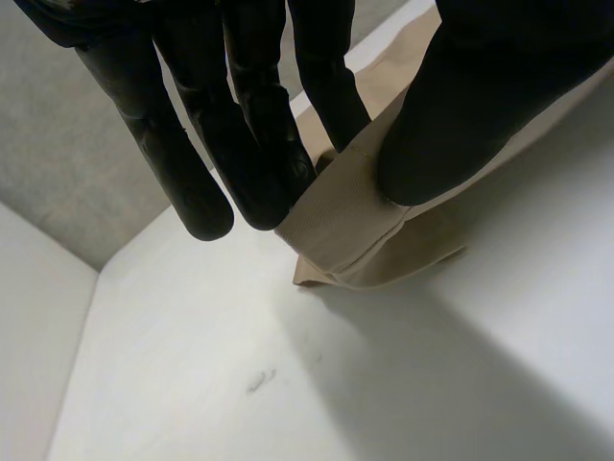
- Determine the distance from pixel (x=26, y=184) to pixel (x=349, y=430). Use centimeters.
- It comes to 73.0 centimeters.
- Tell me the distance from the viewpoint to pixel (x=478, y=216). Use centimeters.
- I'd say 25.0 centimeters.
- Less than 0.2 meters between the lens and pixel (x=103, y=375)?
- no
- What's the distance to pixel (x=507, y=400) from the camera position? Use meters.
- The camera is 0.168 meters from pixel (x=507, y=400).
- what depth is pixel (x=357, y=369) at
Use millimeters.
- About 226 millimeters.
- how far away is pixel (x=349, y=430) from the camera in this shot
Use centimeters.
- Maybe 20.4 centimeters.
